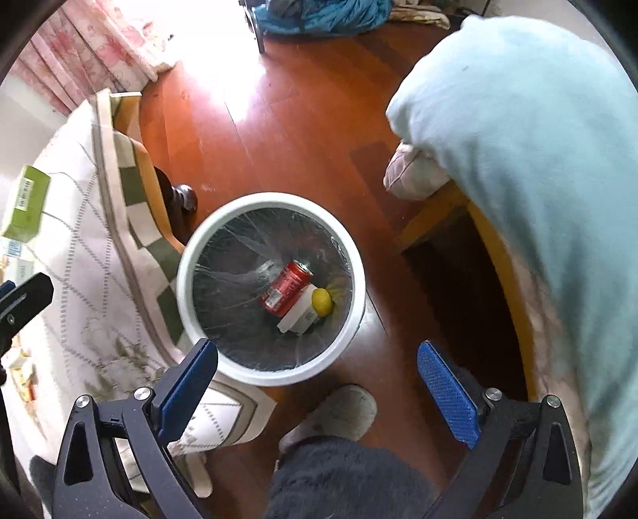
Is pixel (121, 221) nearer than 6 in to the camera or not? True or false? false
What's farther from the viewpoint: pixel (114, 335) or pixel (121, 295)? pixel (121, 295)
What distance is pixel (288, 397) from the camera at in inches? 20.5 in
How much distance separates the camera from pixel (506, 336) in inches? 19.8 in
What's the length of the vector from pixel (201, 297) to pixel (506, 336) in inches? 27.9 in
